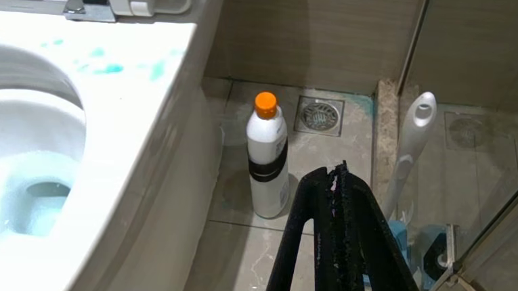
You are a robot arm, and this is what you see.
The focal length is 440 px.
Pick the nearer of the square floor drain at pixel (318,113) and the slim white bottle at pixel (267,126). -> slim white bottle
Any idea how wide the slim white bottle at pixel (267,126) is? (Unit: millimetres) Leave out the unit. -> 60
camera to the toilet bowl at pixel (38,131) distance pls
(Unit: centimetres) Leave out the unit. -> 54.8
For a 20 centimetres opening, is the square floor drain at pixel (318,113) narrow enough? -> Yep.
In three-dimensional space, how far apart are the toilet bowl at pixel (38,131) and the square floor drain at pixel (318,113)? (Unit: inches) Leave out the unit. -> 22.8
